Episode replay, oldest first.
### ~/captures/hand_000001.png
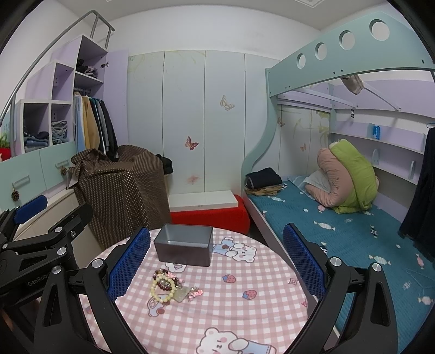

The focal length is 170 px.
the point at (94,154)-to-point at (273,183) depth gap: 0.5 m
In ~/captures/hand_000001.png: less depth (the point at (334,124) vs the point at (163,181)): the point at (163,181)
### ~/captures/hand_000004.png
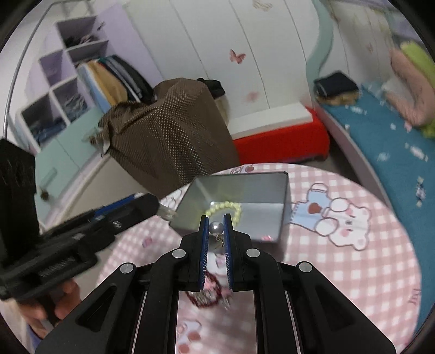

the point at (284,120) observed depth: 1.0 m
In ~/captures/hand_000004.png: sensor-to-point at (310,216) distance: 0.2 m
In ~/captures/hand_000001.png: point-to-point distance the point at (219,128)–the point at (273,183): 0.7 m
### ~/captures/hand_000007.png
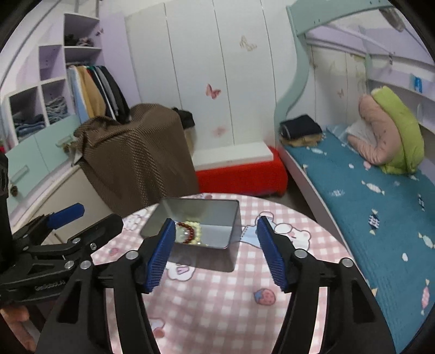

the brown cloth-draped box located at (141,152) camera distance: 0.7 m
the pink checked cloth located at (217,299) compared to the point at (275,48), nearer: the pink checked cloth located at (217,299)
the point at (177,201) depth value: 0.3 m
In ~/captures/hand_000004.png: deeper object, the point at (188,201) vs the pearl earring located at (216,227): the point at (188,201)
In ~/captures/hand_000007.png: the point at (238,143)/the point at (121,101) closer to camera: the point at (121,101)
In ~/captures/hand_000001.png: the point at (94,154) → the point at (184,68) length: 1.1 m
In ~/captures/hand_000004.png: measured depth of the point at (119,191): 0.9 m
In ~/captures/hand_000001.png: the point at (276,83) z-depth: 1.3 m
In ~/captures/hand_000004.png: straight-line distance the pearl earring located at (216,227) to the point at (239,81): 1.4 m
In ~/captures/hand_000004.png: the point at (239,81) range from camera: 1.2 m
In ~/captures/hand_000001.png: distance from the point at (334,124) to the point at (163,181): 2.0 m
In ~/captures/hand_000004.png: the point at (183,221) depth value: 0.2 m
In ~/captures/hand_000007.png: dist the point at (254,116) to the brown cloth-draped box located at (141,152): 1.0 m
